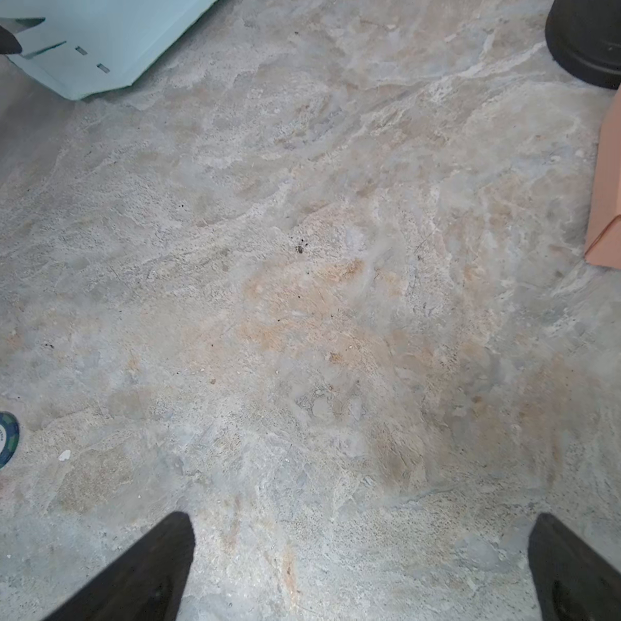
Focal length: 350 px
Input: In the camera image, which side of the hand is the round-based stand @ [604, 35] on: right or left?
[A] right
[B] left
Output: A
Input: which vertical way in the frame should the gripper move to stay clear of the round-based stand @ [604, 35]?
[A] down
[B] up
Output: A
